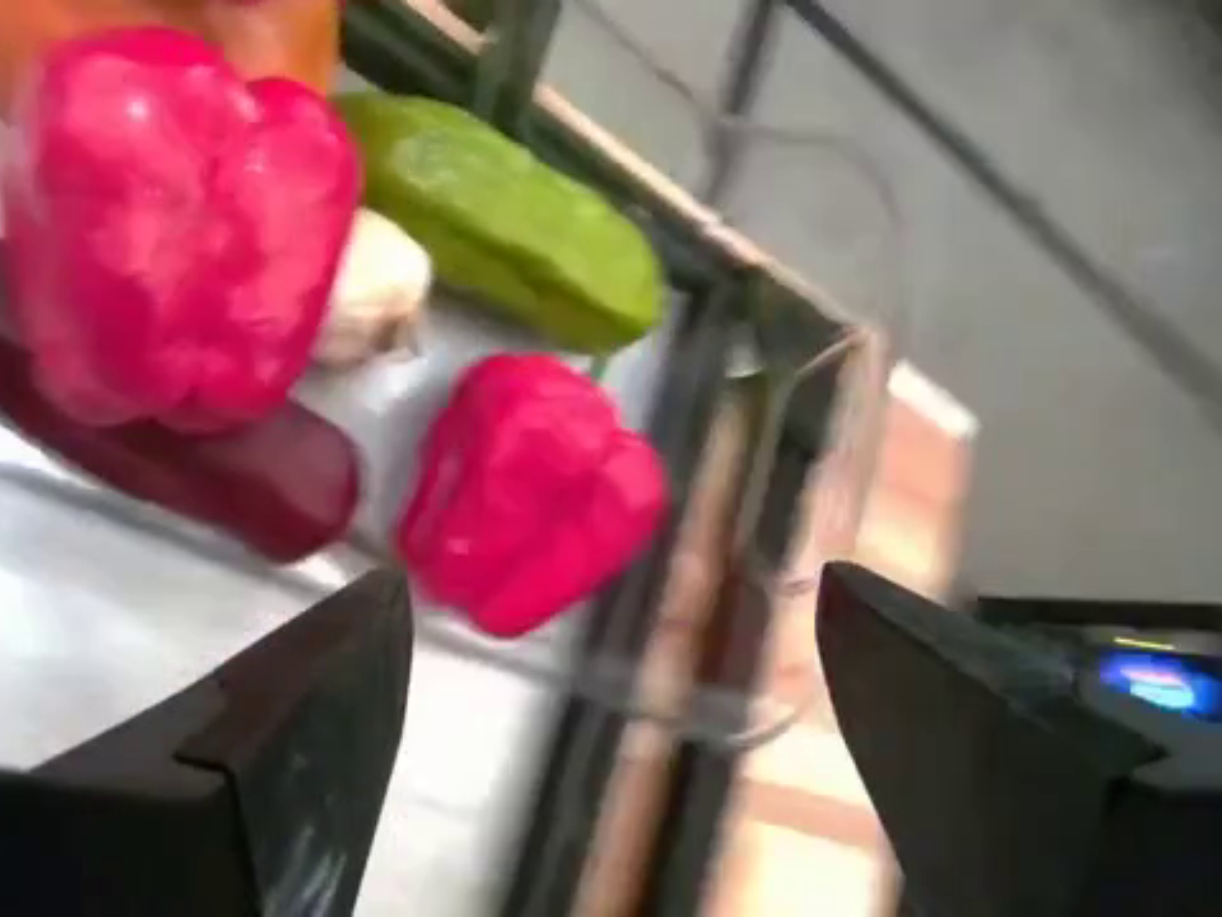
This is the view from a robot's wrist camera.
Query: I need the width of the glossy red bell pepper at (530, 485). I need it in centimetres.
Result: 7 cm.
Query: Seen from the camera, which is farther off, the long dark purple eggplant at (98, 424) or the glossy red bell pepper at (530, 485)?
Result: The glossy red bell pepper.
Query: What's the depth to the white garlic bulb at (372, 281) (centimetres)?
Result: 21 cm.
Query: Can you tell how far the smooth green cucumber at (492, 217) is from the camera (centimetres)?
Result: 25 cm.
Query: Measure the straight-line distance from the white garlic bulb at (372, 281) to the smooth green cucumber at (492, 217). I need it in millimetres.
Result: 56 mm.
